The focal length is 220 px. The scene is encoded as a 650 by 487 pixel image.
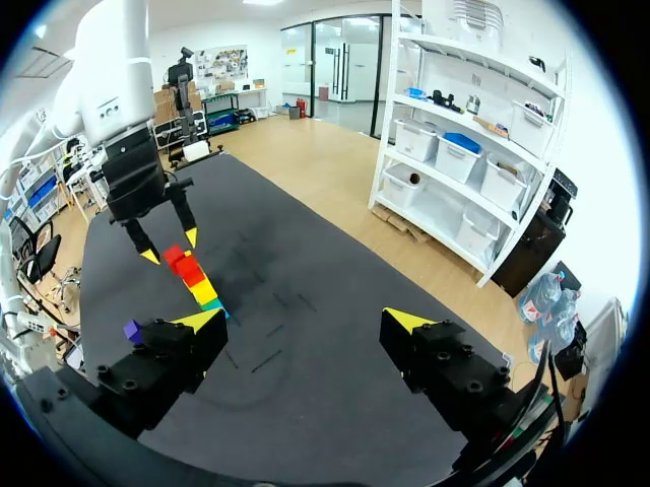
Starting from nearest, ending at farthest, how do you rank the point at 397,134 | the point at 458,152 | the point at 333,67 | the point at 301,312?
the point at 301,312 < the point at 458,152 < the point at 397,134 < the point at 333,67

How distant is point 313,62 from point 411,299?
4060 mm

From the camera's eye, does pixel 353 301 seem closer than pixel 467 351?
No

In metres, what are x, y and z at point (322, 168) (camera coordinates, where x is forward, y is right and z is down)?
(2.205, 0.117, -0.717)

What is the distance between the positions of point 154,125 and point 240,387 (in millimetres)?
3119

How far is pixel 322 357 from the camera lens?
0.290 metres

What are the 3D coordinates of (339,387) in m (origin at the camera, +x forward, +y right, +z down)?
(0.255, 0.041, 0.220)

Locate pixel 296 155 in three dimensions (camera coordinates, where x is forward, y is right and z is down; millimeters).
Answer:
(2426, -182, -959)

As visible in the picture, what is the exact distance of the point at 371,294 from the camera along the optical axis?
372mm

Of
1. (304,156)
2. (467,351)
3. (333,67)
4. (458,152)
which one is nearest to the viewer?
(467,351)

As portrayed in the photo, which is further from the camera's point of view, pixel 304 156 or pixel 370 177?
pixel 304 156

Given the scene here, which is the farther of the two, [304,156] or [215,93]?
[215,93]

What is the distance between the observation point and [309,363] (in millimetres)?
282

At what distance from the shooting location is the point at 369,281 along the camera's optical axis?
1.291 feet

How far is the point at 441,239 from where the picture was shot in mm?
1295

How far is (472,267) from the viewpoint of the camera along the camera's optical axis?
4.148ft

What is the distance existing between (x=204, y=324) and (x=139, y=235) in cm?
25.3

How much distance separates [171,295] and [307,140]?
2.864m

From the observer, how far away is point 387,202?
5.112 feet

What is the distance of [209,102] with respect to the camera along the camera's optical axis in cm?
293.1

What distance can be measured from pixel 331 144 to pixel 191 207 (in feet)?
8.324

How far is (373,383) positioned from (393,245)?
129.4 centimetres

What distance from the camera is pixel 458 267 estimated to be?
1274mm
